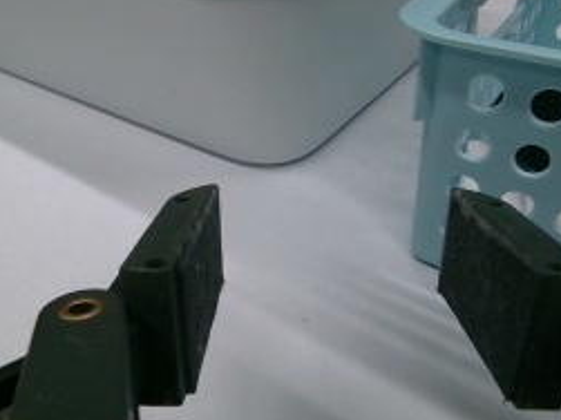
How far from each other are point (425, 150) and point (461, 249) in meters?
0.054

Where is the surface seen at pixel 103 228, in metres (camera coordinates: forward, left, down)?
(0.192, 0.069, 0.007)

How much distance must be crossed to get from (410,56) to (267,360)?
0.654ft

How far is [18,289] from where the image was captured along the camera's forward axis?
170 millimetres

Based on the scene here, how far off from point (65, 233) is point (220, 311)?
7.5 centimetres

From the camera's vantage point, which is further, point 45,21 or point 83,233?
point 45,21

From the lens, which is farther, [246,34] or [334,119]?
[334,119]

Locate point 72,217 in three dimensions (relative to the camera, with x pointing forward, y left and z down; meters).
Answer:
(0.197, 0.083, 0.003)

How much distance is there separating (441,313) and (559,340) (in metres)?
0.082

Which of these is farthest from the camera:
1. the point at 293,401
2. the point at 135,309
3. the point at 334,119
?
the point at 334,119

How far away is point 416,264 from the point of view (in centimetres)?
16.9

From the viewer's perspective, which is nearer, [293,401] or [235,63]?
[293,401]

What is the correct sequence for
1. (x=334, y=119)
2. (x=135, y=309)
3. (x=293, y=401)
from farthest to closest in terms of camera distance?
(x=334, y=119) → (x=293, y=401) → (x=135, y=309)

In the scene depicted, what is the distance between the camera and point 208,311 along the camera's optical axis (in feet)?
0.298

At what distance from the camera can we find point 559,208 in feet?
0.411

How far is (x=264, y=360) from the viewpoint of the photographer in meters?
0.144

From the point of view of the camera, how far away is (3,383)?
0.219 feet

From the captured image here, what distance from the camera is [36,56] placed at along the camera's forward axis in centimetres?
26.4

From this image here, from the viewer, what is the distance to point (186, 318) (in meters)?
0.075

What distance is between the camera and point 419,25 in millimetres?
118

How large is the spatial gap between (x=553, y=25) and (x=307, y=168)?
0.174 meters

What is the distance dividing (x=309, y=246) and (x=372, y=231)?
25 mm

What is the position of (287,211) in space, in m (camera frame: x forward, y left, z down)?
(0.194, -0.003, 0.000)
